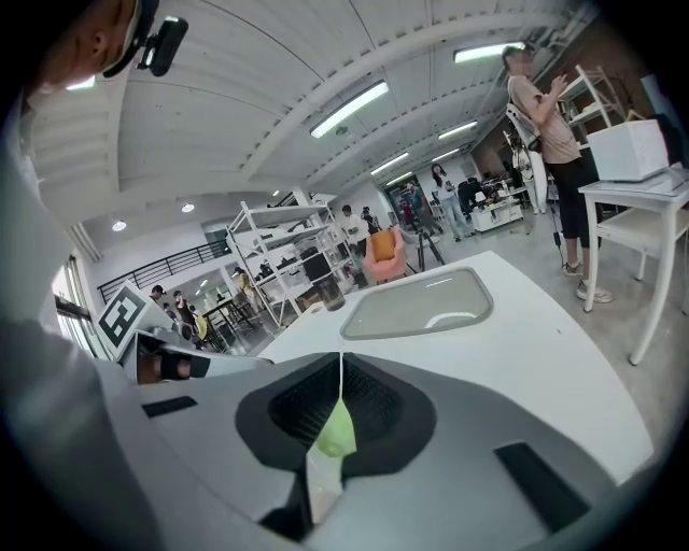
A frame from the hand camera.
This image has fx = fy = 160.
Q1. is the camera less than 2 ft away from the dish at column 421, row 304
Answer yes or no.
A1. Yes

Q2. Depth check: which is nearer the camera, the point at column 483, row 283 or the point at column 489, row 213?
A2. The point at column 483, row 283

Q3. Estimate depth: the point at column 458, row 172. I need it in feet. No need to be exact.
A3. Roughly 14 ft

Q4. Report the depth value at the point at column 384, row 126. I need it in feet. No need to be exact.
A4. Roughly 9 ft

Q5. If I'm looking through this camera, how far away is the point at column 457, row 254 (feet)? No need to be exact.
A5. Roughly 8 ft

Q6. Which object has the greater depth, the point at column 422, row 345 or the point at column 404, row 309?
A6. The point at column 404, row 309

